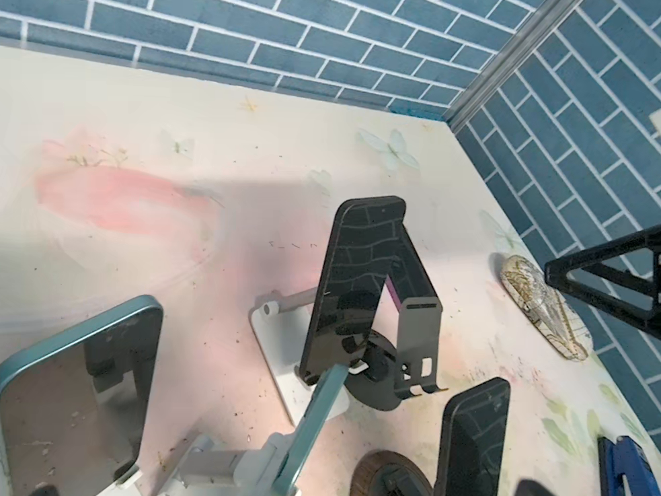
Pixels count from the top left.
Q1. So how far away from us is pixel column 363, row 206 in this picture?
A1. Around 327 mm.

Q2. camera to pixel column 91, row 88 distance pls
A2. Its depth is about 471 mm.

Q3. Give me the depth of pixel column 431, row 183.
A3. Looks like 760 mm.

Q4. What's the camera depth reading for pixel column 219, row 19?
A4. The depth is 563 mm.

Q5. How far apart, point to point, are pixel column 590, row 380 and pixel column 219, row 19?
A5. The distance is about 700 mm.

